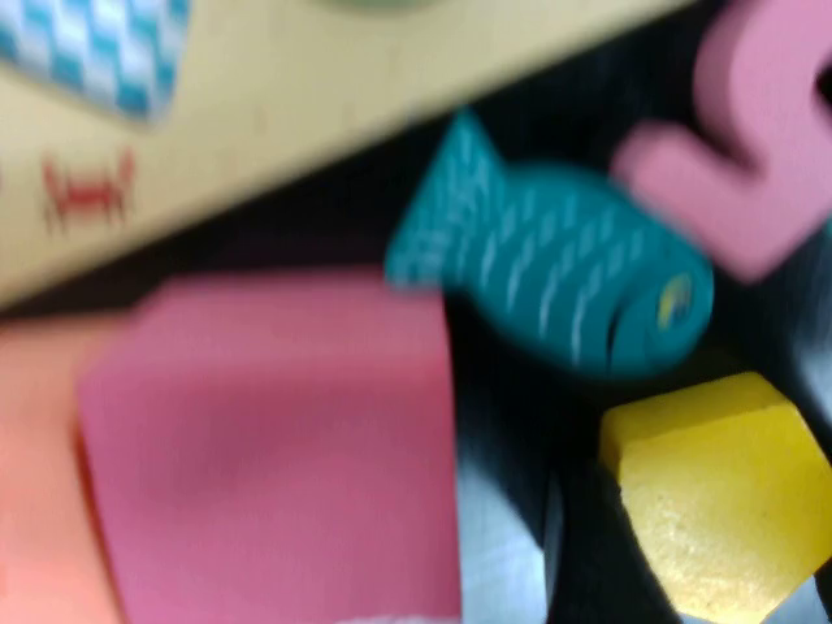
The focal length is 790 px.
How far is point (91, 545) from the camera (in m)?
0.086
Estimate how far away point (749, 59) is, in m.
0.099
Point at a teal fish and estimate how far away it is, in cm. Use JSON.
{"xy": [560, 280], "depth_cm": 10.0}
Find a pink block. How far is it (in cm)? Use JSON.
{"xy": [273, 441], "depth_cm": 8.1}
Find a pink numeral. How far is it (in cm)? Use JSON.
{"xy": [755, 157], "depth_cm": 10.1}
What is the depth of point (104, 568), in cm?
8.7
